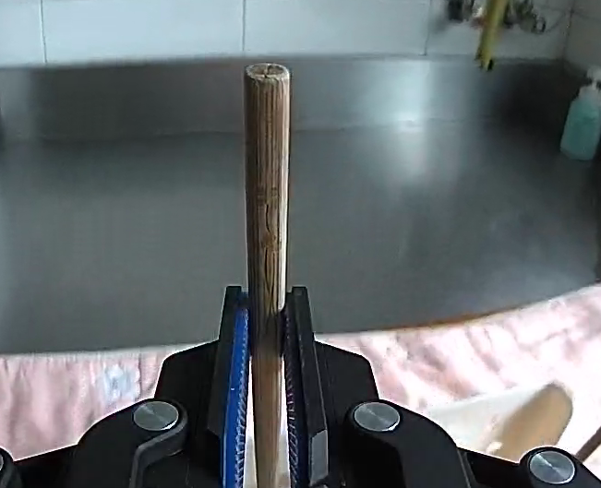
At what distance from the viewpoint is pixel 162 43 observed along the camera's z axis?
0.87m

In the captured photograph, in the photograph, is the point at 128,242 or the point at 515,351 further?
the point at 128,242

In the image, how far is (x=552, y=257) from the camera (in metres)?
0.67

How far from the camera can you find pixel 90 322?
52.5 cm

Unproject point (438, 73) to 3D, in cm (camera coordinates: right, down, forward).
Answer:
(25.7, -30.6, 98.8)

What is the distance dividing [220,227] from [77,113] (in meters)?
0.38

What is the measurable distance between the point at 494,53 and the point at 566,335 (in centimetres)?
66.0

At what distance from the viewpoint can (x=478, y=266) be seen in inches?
25.68

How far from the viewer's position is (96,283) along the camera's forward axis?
577 millimetres

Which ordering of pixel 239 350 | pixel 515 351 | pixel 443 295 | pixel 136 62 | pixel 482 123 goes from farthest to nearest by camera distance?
pixel 482 123 > pixel 136 62 > pixel 443 295 > pixel 515 351 > pixel 239 350

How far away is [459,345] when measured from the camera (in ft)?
1.69

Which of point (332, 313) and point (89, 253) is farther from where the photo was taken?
point (89, 253)

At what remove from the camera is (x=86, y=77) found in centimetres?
85.2

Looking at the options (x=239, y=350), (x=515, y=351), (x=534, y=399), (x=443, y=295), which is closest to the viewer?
(x=239, y=350)

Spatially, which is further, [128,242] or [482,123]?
[482,123]

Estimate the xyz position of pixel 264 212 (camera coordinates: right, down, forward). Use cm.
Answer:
(-0.6, -0.5, 9.9)

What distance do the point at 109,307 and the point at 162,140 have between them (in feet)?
1.39

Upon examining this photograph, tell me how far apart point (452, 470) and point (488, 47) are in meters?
1.05

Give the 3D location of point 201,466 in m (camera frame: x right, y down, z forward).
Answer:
(-0.013, 0.031, 0.073)

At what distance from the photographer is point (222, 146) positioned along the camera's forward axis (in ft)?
2.92

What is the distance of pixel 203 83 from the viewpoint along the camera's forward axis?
90.2 centimetres

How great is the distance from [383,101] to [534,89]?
331mm

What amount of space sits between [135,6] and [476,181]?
60.4 cm
